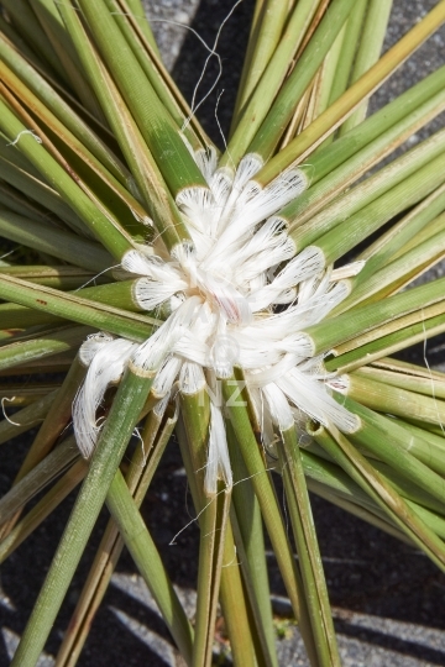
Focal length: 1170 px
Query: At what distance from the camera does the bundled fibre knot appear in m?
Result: 0.42 m
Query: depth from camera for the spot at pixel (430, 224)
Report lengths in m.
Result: 0.50 m
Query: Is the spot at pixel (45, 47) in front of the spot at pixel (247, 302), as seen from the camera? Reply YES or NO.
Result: NO
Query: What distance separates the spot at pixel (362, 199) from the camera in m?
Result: 0.45 m
